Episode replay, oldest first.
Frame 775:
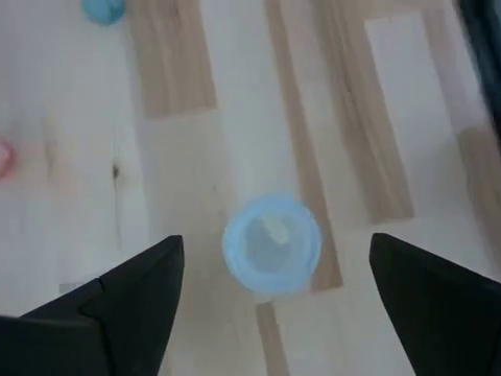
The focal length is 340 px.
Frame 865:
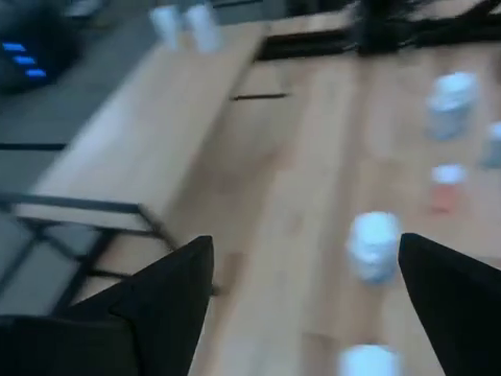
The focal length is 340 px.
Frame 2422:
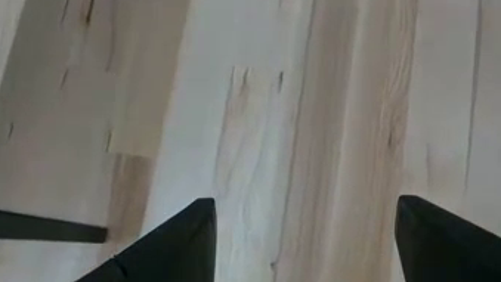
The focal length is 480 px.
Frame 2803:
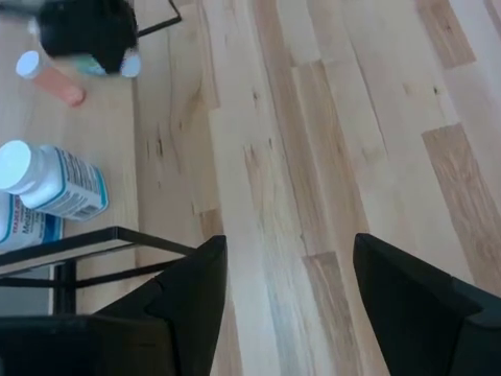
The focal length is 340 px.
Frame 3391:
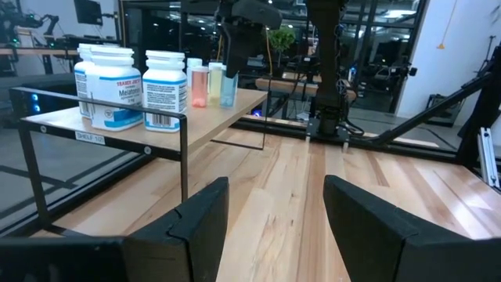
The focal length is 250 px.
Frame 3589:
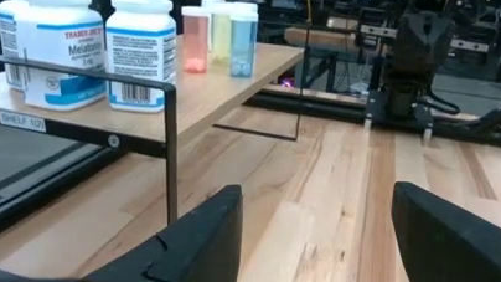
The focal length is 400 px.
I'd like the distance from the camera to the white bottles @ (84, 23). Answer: approximately 26.9 cm
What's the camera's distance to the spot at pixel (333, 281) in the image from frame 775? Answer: approximately 16.5 cm
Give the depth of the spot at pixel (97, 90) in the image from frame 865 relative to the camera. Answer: approximately 297.9 cm
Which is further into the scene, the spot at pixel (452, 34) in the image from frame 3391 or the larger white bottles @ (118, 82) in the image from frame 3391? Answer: the spot at pixel (452, 34) in the image from frame 3391
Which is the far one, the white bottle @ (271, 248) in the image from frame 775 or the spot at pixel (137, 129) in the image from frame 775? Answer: the spot at pixel (137, 129) in the image from frame 775
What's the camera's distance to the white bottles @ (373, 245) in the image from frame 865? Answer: approximately 31.9 cm
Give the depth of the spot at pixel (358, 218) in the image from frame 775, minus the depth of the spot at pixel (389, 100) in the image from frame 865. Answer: -39.3 cm
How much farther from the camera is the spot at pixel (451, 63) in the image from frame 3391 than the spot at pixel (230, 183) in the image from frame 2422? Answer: 319.1 cm
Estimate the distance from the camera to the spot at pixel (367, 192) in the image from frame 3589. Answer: approximately 50.3 cm
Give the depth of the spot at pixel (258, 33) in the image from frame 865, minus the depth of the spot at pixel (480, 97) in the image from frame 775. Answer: 34.5 cm
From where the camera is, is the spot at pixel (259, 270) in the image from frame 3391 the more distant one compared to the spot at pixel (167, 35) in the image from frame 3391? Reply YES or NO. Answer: NO
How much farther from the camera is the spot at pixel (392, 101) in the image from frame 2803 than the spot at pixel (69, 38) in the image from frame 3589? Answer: 16.2 cm
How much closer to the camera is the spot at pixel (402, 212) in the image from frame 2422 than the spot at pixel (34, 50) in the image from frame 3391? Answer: 225.0 cm
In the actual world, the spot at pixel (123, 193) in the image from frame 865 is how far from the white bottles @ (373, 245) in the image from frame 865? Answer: approximately 26.2 cm
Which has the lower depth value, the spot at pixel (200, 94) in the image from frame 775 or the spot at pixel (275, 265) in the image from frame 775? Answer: the spot at pixel (275, 265) in the image from frame 775
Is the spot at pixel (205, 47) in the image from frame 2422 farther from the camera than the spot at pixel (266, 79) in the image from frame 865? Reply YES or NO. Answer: NO
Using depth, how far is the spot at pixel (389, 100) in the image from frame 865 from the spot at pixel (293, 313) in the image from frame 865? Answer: approximately 39.2 cm
